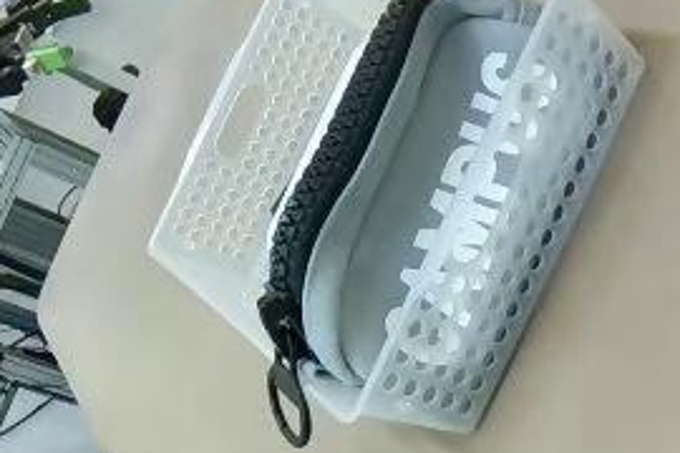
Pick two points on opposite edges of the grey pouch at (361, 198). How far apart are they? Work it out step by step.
Real span ≈ 5.9 cm
Edges: (302, 171), (423, 228)
Span in the image = √((423 - 302)² + (228 - 171)²) = 134 px
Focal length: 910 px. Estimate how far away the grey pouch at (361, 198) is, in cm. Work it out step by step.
Distance = focal length × real span / span in the image = 910 × 5.9 / 134 = 40.1 cm
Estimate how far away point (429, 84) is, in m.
0.407
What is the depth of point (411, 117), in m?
0.404
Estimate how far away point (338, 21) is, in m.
0.611
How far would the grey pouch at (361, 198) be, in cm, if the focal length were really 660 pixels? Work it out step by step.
Distance = focal length × real span / span in the image = 660 × 5.9 / 134 = 29.1 cm
